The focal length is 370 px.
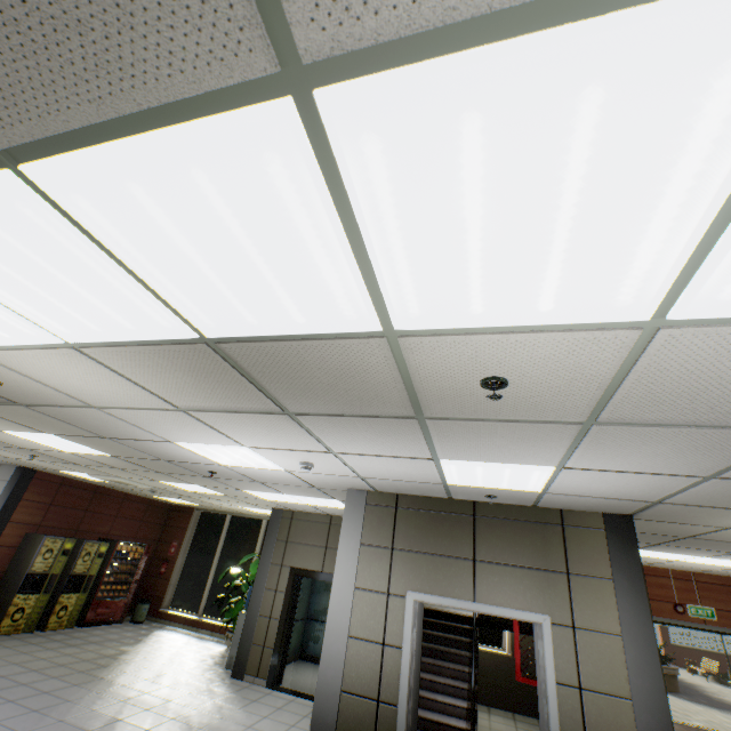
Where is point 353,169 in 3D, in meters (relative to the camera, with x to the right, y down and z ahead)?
(-0.03, -0.53, 0.98)

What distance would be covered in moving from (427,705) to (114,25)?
8.05 meters

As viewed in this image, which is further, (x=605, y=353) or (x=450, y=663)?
(x=450, y=663)

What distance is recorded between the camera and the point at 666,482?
2957 millimetres

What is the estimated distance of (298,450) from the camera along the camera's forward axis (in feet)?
12.3

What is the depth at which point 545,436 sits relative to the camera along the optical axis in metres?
2.46

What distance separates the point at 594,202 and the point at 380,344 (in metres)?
0.99

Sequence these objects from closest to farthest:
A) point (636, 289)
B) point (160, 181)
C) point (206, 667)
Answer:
point (160, 181) < point (636, 289) < point (206, 667)

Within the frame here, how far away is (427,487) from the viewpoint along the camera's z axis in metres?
4.39

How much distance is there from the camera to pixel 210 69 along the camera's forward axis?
82 cm

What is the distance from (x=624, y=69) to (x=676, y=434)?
7.14 ft

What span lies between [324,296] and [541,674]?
15.2 feet

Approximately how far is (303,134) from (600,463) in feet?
9.80

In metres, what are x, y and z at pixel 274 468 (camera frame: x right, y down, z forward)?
(-1.17, 1.34, 4.72)

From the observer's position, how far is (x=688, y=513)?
3.74 meters

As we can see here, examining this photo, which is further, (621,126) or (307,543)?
(307,543)

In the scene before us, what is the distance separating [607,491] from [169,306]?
3.92 m

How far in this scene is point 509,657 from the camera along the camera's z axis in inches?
336

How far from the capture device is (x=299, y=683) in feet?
25.2

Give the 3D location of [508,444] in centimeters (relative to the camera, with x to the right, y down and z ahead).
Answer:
(106, 59, 270)

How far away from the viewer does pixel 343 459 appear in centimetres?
385

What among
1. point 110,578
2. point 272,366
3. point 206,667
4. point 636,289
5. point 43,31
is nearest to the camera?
point 43,31

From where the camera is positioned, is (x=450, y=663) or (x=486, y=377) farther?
(x=450, y=663)
